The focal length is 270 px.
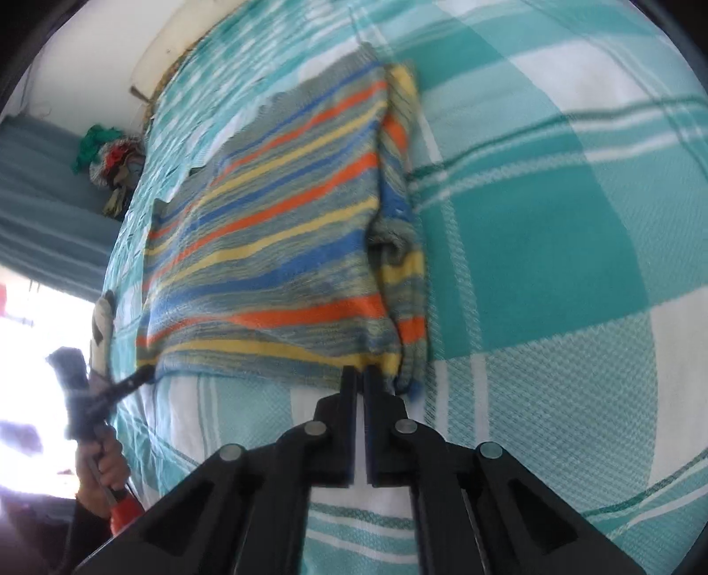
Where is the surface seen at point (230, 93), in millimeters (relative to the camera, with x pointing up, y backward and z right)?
(443, -398, -269)

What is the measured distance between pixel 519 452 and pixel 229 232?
0.704 ft

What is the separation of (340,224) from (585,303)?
0.369 feet

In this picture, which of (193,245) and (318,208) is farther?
(193,245)

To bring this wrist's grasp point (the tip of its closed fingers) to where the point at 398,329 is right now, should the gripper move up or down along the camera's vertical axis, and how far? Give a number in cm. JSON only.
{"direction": "up", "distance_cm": 2.6}

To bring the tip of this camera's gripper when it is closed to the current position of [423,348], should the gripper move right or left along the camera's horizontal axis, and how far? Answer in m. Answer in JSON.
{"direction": "right", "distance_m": 0.024}

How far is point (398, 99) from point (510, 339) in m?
0.151

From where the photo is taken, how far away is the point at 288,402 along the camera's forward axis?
0.421 feet

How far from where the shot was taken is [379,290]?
0.114 m

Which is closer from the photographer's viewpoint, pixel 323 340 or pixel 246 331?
pixel 323 340

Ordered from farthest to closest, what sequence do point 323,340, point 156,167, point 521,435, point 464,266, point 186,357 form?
point 156,167, point 186,357, point 323,340, point 464,266, point 521,435

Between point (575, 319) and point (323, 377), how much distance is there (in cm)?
10.7

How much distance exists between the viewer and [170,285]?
207 millimetres

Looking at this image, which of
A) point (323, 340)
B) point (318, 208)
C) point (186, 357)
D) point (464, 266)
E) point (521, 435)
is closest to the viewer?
point (521, 435)

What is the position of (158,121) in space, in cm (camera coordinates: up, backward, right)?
(99.8, -93.1, -109.8)

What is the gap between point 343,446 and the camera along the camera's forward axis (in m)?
0.070

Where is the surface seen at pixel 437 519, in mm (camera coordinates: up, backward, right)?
(-46, -42, 17)

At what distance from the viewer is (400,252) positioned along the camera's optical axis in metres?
0.114

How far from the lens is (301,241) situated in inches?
5.57

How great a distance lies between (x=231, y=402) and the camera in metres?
0.153

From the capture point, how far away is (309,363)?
4.90 inches

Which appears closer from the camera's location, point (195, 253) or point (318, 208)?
point (318, 208)

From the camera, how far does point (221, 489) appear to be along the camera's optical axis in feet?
0.157

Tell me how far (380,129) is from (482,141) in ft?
0.196

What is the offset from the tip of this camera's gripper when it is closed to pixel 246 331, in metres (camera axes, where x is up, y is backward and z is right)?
(0.019, -0.020, -0.066)

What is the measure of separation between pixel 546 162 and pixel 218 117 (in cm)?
49.6

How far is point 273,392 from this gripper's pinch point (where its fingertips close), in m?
0.048
